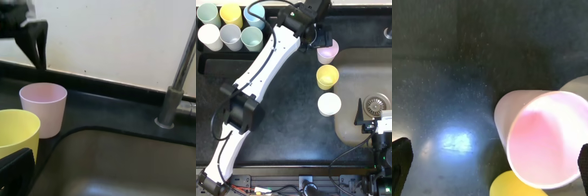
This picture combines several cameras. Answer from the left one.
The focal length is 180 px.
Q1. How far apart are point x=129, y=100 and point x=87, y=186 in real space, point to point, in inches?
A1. 9.8 in

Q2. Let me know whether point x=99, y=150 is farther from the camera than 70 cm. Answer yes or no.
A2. no

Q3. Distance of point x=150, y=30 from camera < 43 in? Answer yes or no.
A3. yes

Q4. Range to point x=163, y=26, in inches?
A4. 17.0 in

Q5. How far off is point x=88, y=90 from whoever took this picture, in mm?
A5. 516 mm

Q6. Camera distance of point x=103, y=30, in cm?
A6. 45.8 cm

